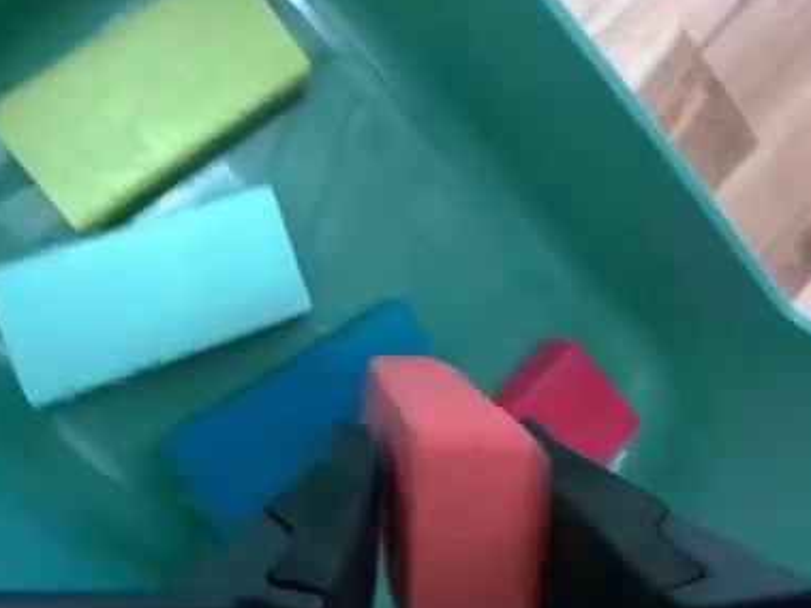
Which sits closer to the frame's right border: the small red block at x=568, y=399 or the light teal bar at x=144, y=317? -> the small red block
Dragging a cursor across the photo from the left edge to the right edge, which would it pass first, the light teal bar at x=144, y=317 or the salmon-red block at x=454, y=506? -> the light teal bar
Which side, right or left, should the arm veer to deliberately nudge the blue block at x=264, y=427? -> left
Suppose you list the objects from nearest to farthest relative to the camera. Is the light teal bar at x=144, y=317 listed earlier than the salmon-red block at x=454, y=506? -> no
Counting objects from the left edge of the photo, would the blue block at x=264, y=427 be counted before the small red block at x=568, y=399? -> yes
